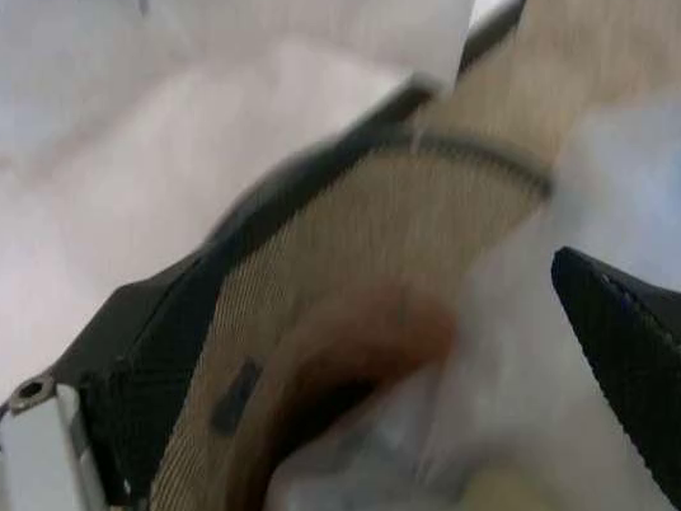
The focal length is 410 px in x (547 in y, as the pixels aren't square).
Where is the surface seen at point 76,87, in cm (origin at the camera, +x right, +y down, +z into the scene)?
(-15.5, -7.4, 24.7)

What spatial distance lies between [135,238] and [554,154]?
1.754 ft

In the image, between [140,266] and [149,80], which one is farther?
[140,266]

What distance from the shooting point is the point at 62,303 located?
340 millimetres

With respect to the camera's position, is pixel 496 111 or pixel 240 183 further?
pixel 496 111

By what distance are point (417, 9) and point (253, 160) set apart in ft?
0.693

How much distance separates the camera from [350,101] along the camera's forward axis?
0.469 m

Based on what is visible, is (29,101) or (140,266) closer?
(29,101)

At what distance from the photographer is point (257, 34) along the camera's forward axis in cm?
31.2

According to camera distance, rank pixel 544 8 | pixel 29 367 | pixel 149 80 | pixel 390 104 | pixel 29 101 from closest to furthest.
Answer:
pixel 29 101, pixel 149 80, pixel 29 367, pixel 390 104, pixel 544 8

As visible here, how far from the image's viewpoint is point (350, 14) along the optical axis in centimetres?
27.1

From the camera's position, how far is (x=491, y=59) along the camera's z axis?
0.641 metres

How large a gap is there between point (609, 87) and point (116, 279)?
0.706 metres

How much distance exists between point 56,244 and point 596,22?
0.813 metres

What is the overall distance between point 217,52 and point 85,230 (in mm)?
142

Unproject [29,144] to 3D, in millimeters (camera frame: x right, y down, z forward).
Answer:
(-181, -49, 246)

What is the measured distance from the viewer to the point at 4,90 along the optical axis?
21.9cm

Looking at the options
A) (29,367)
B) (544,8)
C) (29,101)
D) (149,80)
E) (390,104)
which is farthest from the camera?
(544,8)

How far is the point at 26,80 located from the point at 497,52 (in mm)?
618

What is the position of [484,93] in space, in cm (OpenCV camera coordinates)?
(21.5, -18.1, 60.9)

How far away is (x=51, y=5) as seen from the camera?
0.708 ft

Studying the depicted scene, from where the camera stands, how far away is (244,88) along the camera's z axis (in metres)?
0.349

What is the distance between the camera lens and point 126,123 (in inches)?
11.49
